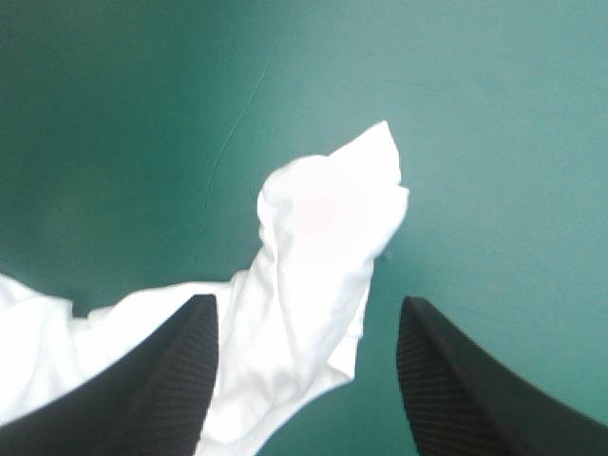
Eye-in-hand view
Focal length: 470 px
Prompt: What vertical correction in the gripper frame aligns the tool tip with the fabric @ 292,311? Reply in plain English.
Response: Go 4.1 centimeters down.

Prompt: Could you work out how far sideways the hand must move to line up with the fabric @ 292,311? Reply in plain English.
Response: Around 0.6 centimeters to the left.

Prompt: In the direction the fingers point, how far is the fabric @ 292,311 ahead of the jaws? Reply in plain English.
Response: About 7.1 centimeters along the axis.

